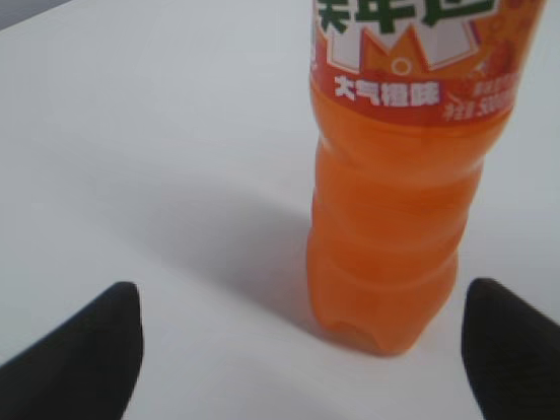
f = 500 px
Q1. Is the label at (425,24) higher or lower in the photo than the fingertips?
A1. higher

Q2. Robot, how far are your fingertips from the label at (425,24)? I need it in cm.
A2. 7.3

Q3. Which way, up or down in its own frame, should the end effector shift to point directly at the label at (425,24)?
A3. up

